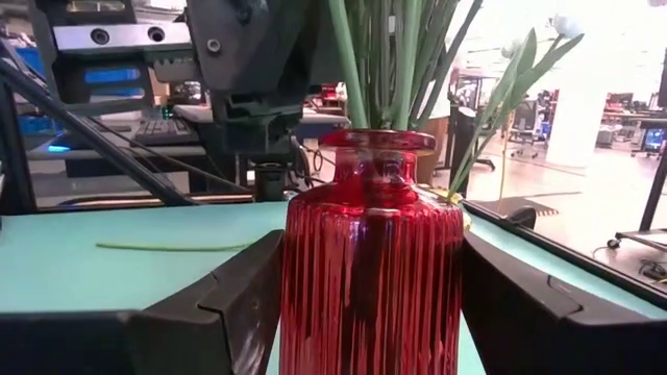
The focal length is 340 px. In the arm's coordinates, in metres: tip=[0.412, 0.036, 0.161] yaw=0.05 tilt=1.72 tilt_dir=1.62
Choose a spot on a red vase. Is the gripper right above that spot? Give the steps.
Red vase: at (372, 271)
Going straight down, the gripper lands at: (370, 246)
Error right in the image ≈ -0.002 m
Error up in the image ≈ -0.026 m
Image right, in the arm's axes = (cos(yaw), sin(yaw)) = (cos(0.05), sin(0.05)) = (0.999, 0.050)
Image up, in the arm's axes = (-sin(yaw), cos(yaw)) = (-0.050, 0.999)
Move = error right · image right + error up · image up = -0.002 · (0.999, 0.050) + (-0.026) · (-0.050, 0.999) = (-0.001, -0.026) m
Target = tip + move = (0.412, 0.036) + (-0.001, -0.026) = (0.411, 0.010) m
Distance to move = √((-0.001)² + (-0.026)²) = 0.026 m
Lined up (within 0.02 m)? 0.026 ≥ 0.02, so no
